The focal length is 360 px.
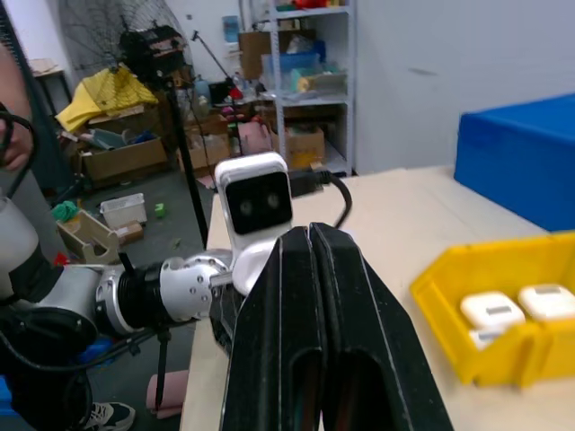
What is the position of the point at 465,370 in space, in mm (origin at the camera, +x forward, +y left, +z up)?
(292, -151, -131)

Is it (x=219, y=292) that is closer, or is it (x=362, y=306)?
(x=362, y=306)

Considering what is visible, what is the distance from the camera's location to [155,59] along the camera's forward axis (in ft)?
3.379

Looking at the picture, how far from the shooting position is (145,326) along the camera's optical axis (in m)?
0.318

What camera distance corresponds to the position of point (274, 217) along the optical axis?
0.228 m

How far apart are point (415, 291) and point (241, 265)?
230 millimetres

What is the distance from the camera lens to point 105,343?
12.35 inches

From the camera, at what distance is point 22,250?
0.276 meters

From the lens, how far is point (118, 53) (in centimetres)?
105.5

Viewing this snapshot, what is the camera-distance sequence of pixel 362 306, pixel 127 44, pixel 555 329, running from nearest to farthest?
pixel 362 306, pixel 555 329, pixel 127 44

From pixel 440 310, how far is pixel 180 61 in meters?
1.046

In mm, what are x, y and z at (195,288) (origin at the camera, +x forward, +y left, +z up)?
(298, 75, -64)

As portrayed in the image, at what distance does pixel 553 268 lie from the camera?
38.8 cm

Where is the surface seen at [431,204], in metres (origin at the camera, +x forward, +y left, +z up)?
(0.611, -0.255, 0.016)

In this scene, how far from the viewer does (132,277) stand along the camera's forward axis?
318mm

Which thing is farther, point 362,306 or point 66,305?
point 66,305

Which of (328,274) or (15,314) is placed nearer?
(328,274)

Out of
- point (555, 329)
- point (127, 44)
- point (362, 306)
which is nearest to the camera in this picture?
point (362, 306)

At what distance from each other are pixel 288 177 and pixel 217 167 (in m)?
0.045

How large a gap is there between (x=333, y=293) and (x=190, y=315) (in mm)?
274

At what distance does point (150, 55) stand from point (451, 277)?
1002 mm

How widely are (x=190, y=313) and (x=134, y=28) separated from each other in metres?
1.031

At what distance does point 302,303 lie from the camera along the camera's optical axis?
0.207ft
